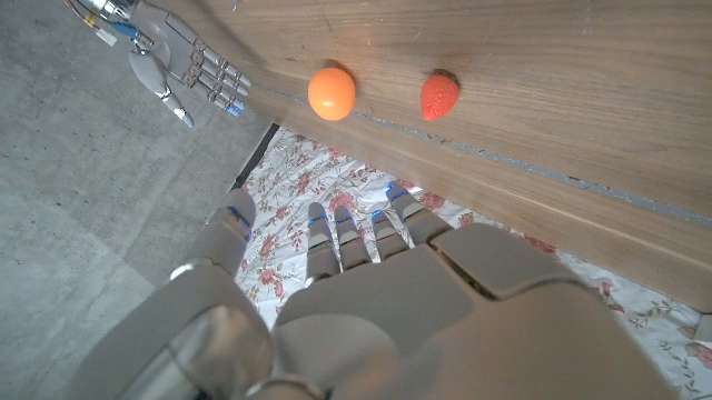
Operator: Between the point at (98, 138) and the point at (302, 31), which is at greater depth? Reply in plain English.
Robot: That would be the point at (98, 138).
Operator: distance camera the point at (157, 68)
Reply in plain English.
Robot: 16.3in, roughly.
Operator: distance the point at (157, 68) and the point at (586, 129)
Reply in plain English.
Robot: Close to 23.3in.
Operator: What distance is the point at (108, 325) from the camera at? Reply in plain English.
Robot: Around 38.7in.
